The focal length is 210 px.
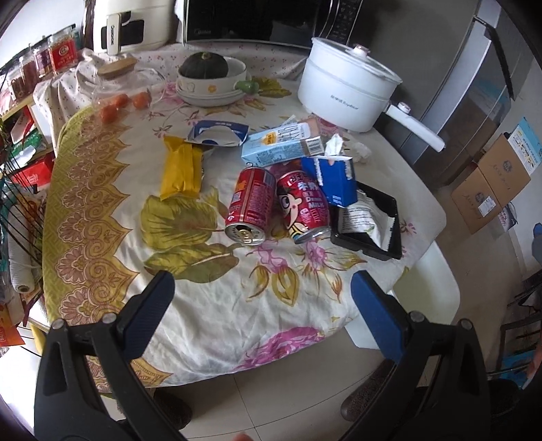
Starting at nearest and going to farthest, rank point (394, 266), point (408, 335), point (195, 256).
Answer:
point (408, 335) → point (195, 256) → point (394, 266)

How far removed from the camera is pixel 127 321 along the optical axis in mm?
63

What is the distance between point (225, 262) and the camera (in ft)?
0.796

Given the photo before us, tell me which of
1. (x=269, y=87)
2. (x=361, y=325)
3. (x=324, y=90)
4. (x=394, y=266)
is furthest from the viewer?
(x=269, y=87)

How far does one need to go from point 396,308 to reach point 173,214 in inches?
10.33

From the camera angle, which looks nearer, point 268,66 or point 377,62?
point 377,62

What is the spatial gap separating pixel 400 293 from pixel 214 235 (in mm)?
572

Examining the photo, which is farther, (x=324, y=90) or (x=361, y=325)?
(x=361, y=325)

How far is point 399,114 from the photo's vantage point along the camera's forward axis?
0.410 meters

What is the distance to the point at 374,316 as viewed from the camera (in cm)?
8.4

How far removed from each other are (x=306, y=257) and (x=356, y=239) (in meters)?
0.077

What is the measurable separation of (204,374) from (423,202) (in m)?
0.514

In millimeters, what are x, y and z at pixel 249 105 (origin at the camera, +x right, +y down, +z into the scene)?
(-46, -256, 420)

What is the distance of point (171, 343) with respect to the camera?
17.8cm

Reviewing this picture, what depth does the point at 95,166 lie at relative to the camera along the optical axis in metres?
0.259

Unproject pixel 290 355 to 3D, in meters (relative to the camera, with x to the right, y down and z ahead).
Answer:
(0.053, 0.350, 0.466)

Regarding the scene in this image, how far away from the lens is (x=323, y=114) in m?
0.427

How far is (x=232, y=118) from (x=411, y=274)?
1.974 ft

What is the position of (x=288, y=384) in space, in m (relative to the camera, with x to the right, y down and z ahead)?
(0.051, 0.425, 0.424)

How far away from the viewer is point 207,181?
0.296 metres

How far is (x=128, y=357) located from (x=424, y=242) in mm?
445

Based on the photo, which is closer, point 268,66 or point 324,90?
point 324,90

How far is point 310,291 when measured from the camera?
0.812 ft
